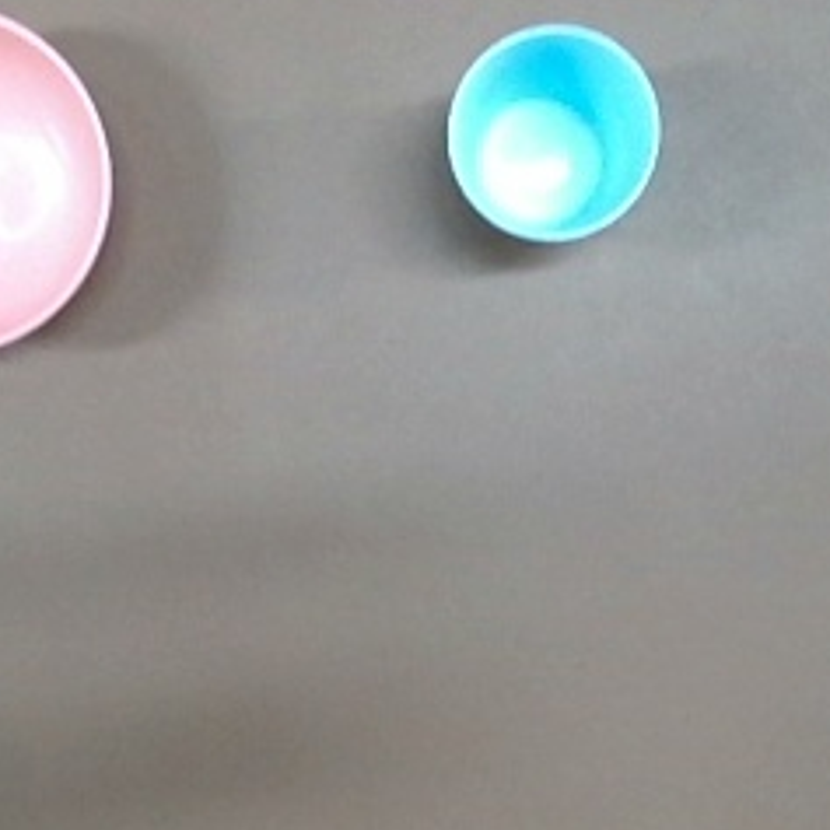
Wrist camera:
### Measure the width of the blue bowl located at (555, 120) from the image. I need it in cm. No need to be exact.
8cm

